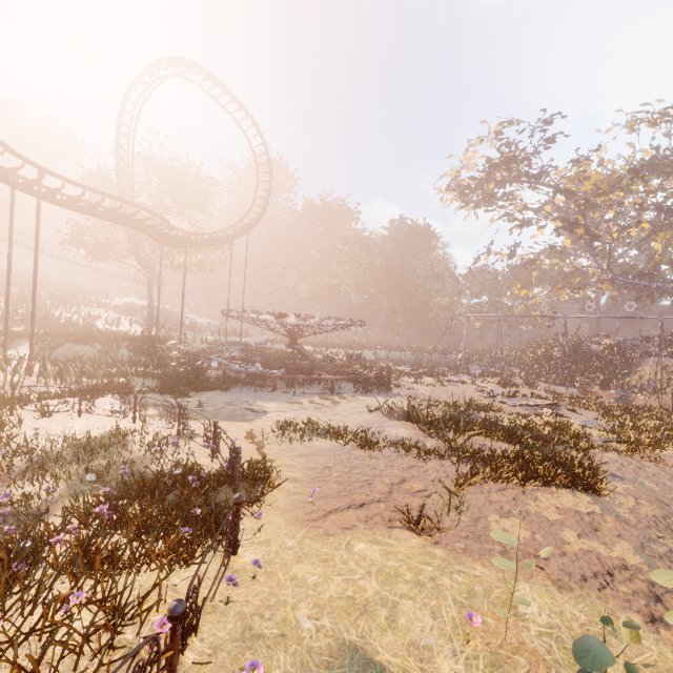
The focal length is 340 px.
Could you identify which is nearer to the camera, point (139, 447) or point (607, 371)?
point (139, 447)

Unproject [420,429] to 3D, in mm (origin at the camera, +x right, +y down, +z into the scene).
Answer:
(3038, 3381, 12227)

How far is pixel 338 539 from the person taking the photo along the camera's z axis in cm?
571

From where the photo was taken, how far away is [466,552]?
5.65m

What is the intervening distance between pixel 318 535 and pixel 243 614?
1.97 m

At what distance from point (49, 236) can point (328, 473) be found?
9889cm

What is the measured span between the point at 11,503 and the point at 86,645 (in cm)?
506

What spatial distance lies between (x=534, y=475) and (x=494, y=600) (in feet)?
16.3

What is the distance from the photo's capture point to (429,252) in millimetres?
75562

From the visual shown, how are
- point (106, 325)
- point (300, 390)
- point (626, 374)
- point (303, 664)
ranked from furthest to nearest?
point (106, 325) → point (626, 374) → point (300, 390) → point (303, 664)

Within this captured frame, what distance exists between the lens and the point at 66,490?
23.4 feet

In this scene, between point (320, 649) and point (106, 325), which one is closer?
point (320, 649)

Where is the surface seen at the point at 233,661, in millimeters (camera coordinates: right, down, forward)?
(-1040, 3300, 3412)

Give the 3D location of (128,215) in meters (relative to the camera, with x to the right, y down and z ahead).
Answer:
(-12.03, -7.03, 19.48)

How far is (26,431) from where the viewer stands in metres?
9.60

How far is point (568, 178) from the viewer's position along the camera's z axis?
103 ft

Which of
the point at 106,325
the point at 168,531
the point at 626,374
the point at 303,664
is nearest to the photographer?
the point at 303,664

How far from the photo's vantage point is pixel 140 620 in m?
3.55

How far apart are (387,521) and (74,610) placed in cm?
474

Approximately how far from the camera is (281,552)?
5285 mm

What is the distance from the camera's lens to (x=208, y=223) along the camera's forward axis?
6869 cm

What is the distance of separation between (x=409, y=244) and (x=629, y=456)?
70729 millimetres

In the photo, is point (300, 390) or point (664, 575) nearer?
point (664, 575)
